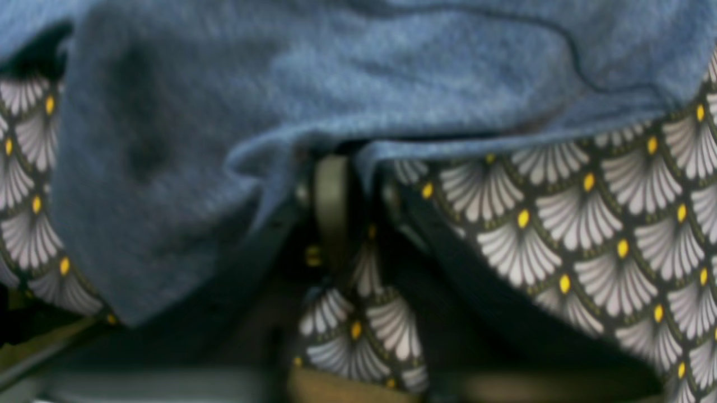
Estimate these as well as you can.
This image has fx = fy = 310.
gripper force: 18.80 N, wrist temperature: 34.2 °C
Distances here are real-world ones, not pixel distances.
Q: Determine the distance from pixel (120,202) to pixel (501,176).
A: Approximately 132 millimeters.
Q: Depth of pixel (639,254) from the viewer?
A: Looks like 115 millimeters.
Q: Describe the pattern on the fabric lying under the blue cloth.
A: Pale fan shapes with yellow dots
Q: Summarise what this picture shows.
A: A close-up of a rumpled blue cloth lying on a dark fabric with a pale fan pattern, with blurry dark gripper parts in front.
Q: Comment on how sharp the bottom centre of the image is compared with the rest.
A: The dark shapes at the bottom centre are very blurry, while the fabrics around them are clearer.
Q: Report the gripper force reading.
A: 18.80 N
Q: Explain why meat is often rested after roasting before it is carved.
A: Resting lets the juices settle back through the meat, so less runs out when it is cut.
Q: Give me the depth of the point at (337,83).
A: Close to 104 millimeters.
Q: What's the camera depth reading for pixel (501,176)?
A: Maybe 113 millimeters.
